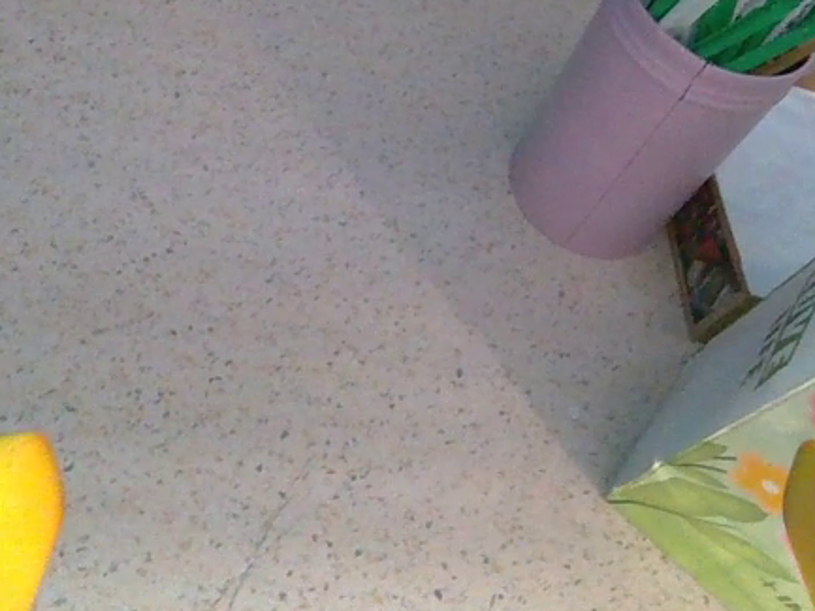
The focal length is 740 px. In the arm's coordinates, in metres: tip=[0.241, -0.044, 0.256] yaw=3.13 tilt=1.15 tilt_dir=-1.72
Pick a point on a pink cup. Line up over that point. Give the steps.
Pink cup: at (637, 145)
Spot straight below the gripper: below the image
Error right in the image: about 0.155 m
Error up in the image: about 0.225 m
Image right, in the arm's axes = (cos(yaw), sin(yaw)) = (cos(3.13), sin(3.13)) = (-1.000, 0.012)
Image up, in the arm's axes = (-sin(yaw), cos(yaw)) = (-0.012, -1.000)
Move = error right * image right + error up * image up = 0.155 * (-1.000, 0.012) + 0.225 * (-0.012, -1.000) = (-0.158, -0.223) m
Target = tip + move = (0.241, -0.044) + (-0.158, -0.223) = (0.083, -0.267) m
Distance to move = sqrt((-0.158)^2 + (-0.223)^2) = 0.273 m
Lined up before moving (within 0.02 m)? 0.273 >= 0.02, so no
